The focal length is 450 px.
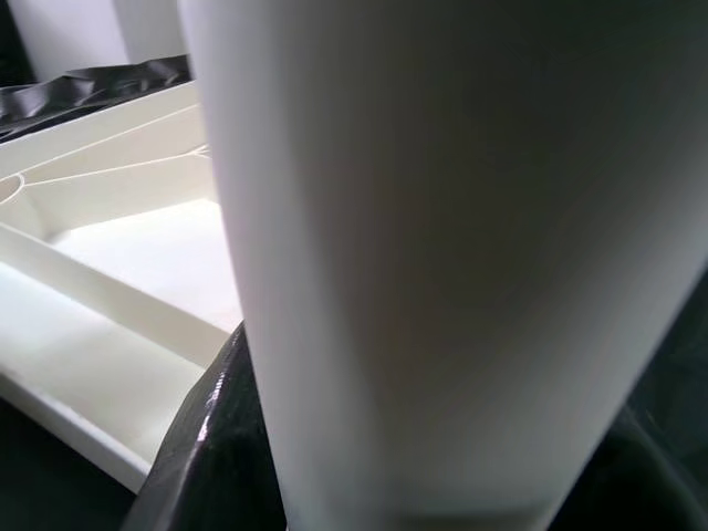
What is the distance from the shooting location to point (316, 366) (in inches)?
2.38

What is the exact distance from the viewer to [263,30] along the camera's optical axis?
47 mm

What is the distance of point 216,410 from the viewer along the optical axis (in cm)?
6.1

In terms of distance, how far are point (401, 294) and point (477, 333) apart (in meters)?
0.011

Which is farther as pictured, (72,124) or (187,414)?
(72,124)

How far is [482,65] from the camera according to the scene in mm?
43

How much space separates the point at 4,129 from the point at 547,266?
0.467 metres

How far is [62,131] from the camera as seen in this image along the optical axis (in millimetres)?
302

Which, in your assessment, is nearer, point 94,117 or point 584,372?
point 584,372

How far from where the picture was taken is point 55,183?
0.898 feet

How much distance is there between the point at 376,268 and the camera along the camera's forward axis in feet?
0.175

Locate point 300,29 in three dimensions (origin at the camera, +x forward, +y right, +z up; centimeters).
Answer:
(4.6, -0.6, 2.4)

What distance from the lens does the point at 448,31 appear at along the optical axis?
42 millimetres

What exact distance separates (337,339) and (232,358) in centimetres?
1.9

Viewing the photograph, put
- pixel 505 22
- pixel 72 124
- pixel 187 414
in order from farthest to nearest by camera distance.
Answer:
pixel 72 124, pixel 187 414, pixel 505 22

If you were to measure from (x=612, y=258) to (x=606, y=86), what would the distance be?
0.064 feet

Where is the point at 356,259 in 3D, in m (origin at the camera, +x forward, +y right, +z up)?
(0.054, 0.000, 0.000)

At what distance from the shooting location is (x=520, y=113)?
1.75 inches

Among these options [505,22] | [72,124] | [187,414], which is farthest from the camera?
[72,124]

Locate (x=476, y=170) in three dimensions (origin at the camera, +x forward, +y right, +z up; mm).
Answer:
(47, 13, 10)
